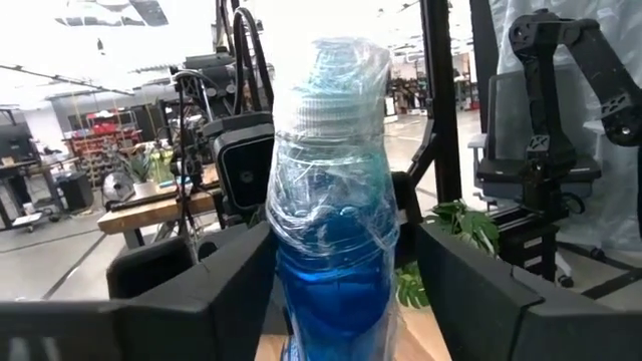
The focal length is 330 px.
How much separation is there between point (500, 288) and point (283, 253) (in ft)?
0.189

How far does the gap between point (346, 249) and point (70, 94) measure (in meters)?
5.459

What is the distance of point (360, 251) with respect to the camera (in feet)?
0.306

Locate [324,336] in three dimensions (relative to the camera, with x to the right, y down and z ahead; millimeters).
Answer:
(0, 46, 97)

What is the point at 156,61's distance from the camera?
4.303 meters

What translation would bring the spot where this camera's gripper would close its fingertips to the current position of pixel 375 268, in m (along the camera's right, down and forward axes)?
(0.005, 0.006, -0.015)

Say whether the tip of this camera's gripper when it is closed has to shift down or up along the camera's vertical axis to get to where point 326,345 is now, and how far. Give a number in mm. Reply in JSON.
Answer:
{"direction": "down", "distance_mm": 30}

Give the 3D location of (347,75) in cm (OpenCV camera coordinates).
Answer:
(0.7, -2.9, 8.8)

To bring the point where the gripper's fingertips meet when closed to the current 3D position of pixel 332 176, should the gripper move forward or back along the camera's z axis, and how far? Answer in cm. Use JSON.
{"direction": "back", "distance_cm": 1.9}

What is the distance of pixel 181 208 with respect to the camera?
1.474 m

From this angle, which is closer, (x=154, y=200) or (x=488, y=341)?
(x=488, y=341)

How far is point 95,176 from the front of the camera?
4.500 m

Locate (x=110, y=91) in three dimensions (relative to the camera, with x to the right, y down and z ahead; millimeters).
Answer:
(-2830, -1224, 4286)

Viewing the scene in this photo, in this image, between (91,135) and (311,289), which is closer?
(311,289)

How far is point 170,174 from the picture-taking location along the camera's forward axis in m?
1.742

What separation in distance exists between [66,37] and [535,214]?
530.3cm

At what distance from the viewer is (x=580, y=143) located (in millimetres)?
1853

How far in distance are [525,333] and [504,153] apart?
2509 millimetres

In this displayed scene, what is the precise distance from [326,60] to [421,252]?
6.5 centimetres

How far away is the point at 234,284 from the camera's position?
0.066m

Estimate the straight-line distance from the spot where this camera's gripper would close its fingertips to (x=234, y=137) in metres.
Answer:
0.131

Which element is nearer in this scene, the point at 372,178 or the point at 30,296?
the point at 372,178

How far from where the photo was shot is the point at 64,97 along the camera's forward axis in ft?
13.893

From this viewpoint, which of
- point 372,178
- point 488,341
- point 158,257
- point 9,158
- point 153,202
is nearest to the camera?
point 488,341

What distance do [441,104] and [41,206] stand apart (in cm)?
560.8

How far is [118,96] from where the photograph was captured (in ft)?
14.109

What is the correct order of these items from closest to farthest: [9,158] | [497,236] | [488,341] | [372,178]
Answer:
[488,341] < [372,178] < [497,236] < [9,158]
